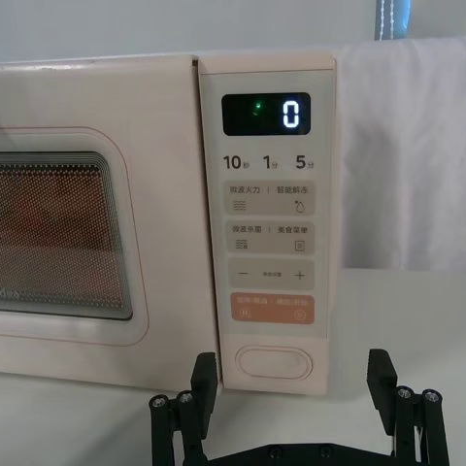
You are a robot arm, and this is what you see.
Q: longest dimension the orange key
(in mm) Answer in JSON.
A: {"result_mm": 59}
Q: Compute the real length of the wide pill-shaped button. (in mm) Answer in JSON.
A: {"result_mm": 56}
